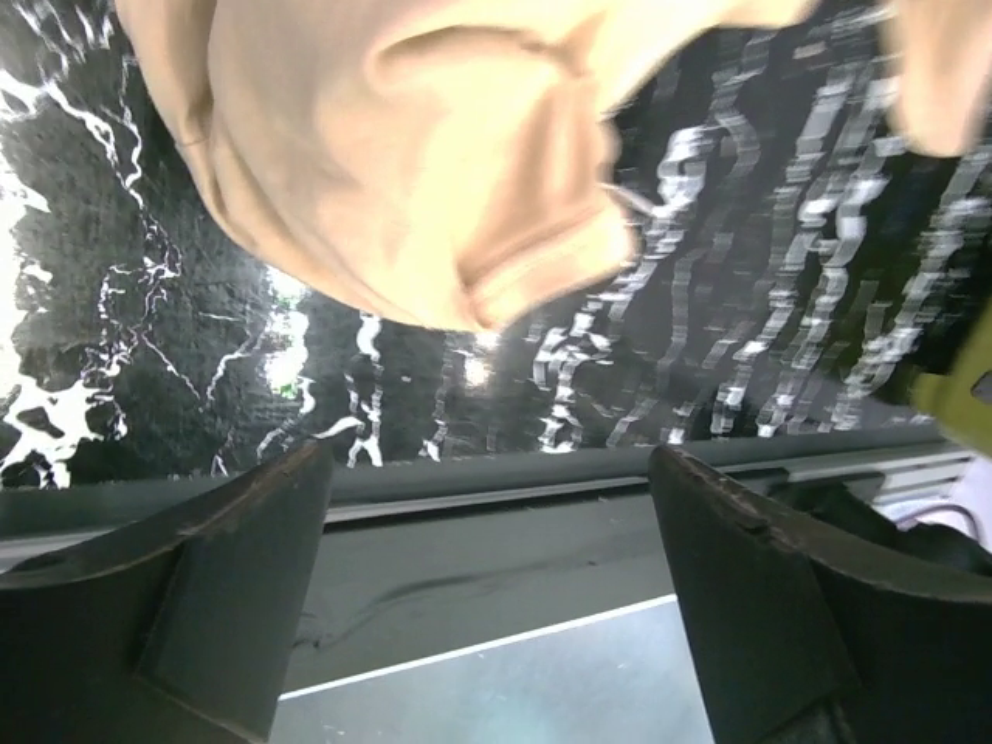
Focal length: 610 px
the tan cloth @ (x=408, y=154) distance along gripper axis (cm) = 10.0
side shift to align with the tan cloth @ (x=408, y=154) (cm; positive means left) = 2.8
